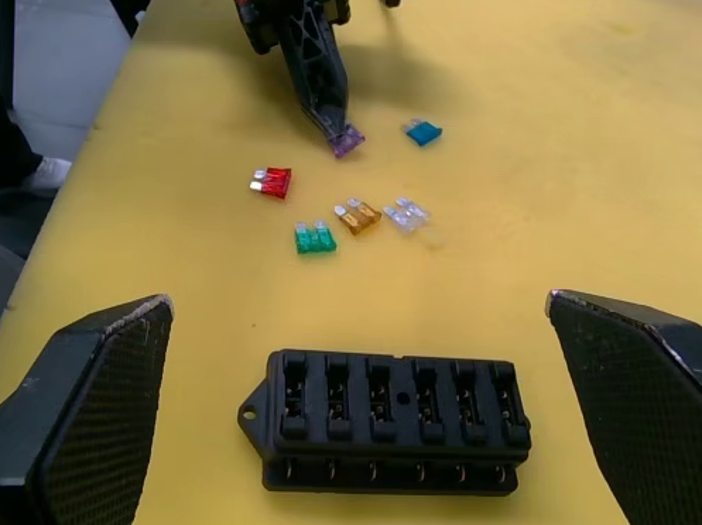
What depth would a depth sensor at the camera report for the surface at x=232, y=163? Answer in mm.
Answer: 271 millimetres
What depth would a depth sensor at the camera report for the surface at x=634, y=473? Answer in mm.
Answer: 80 millimetres
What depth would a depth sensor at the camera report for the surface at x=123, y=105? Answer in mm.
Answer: 283 millimetres
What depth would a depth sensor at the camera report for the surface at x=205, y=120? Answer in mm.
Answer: 285 millimetres
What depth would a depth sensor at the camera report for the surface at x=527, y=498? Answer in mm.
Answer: 204 millimetres
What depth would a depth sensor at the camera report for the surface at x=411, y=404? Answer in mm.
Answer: 191 millimetres
